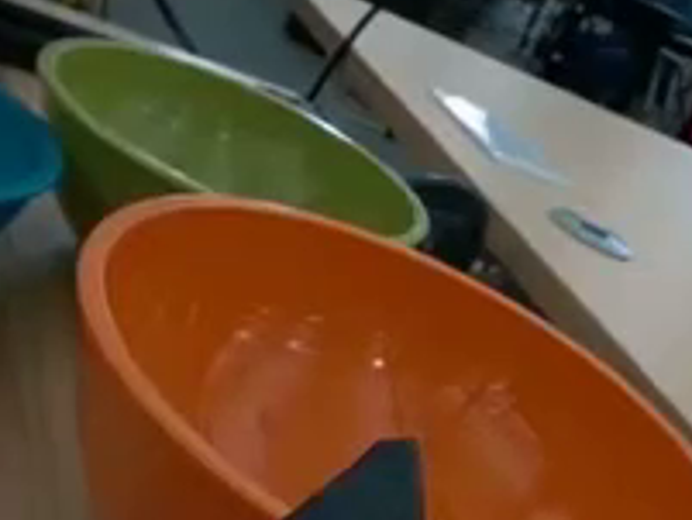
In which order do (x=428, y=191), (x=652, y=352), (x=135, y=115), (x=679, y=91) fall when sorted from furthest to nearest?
(x=679, y=91) → (x=428, y=191) → (x=652, y=352) → (x=135, y=115)

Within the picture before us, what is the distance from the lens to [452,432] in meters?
0.42

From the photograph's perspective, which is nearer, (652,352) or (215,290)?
(215,290)

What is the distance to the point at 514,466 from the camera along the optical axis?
407mm

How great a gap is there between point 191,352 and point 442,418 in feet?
0.33

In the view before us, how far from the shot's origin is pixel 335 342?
16.79 inches

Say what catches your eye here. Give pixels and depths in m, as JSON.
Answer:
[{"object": "orange bowl", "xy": [511, 470], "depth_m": 0.406}]

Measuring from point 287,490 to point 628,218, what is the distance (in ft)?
2.20

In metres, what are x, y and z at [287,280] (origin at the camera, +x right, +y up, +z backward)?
(-0.020, -0.008, -0.418)

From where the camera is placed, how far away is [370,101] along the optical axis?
39.90 inches

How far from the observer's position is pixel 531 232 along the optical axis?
2.583 ft

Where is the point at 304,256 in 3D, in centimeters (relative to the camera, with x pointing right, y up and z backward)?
(-1.4, 0.1, -41.9)

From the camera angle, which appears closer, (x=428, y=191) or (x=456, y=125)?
(x=428, y=191)

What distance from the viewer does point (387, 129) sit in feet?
3.16

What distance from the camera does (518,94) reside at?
1.29m

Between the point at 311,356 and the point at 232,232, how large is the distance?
0.06m

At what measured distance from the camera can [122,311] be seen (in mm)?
333

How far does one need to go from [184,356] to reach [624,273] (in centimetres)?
49.9
